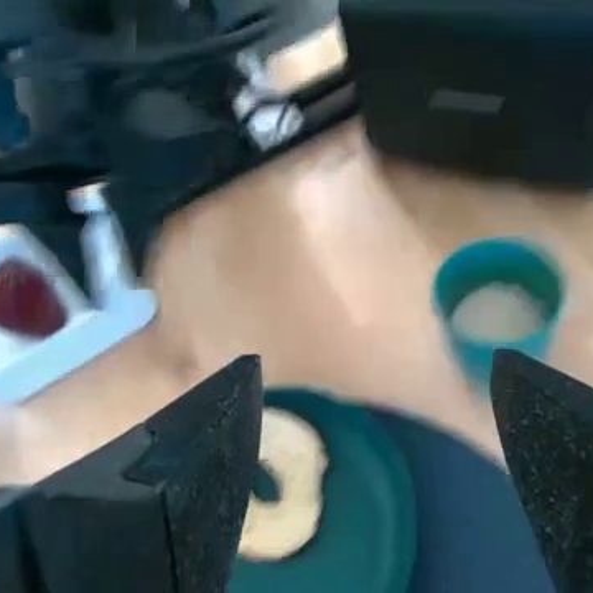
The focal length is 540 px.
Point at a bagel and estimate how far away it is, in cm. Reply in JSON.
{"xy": [279, 529], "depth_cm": 36.8}
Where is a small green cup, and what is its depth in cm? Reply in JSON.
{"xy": [491, 261], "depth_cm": 36.0}
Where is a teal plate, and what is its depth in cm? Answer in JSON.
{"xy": [356, 559], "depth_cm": 35.3}
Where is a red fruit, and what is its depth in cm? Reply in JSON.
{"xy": [15, 295], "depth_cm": 50.1}
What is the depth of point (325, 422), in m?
0.402
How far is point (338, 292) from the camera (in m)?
0.487
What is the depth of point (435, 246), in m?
0.485
